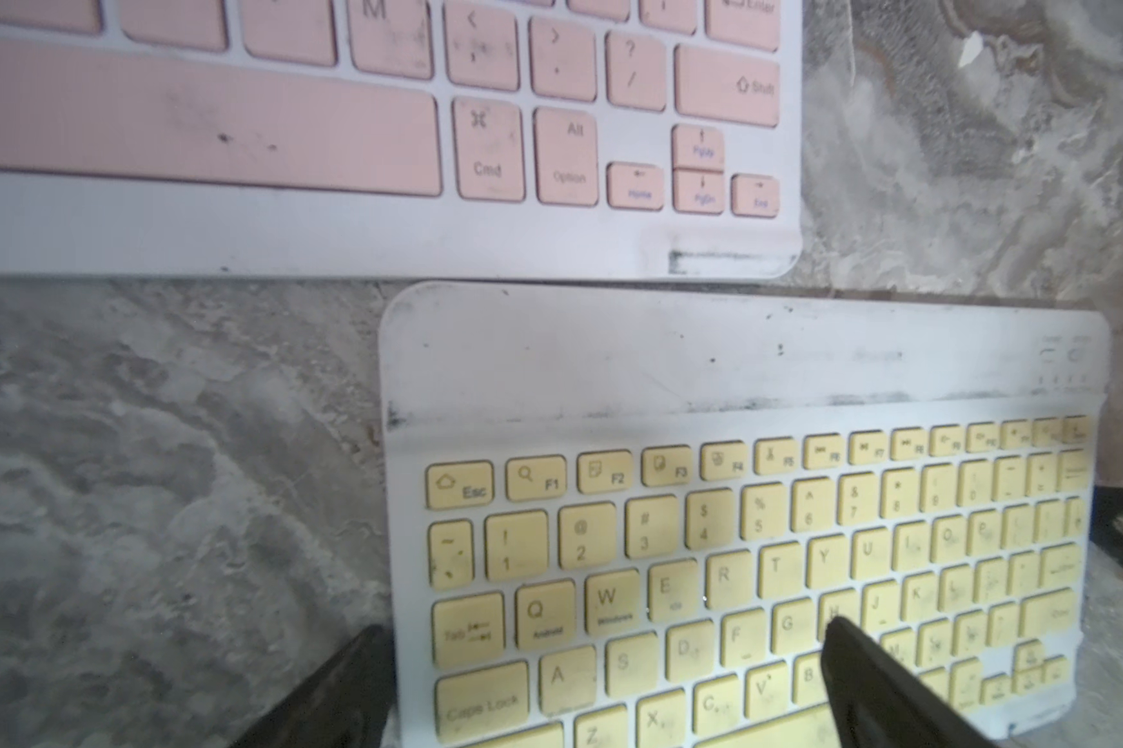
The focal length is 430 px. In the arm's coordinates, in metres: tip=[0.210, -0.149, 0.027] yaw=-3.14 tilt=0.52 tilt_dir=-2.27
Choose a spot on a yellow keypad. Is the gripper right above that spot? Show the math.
Yellow keypad: pixel (603, 468)
Where the gripper would land: (598, 622)
Offset right in the image ~ 0.002 m
Offset up in the image ~ 0.035 m
Image right, in the arm's axes = (cos(yaw), sin(yaw)) = (cos(-3.14), sin(-3.14)) = (-1.000, -0.002)
Image up, in the arm's axes = (-sin(yaw), cos(yaw)) = (0.002, -1.000)
Move = offset right * image right + offset up * image up = 0.002 * (-1.000, -0.002) + 0.035 * (0.002, -1.000) = (-0.002, -0.035) m
Target = tip + move = (0.210, -0.149) + (-0.002, -0.035) = (0.208, -0.184) m
Length of the move = sqrt((-0.002)**2 + (-0.035)**2) = 0.035 m
Lined up (within 0.02 m)? 0.035 >= 0.02, so no
